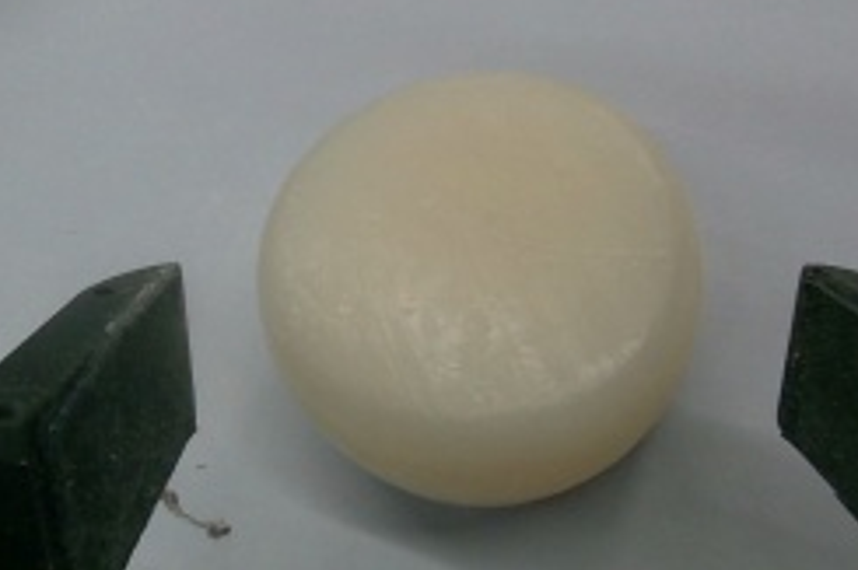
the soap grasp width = 6.0 centimetres.
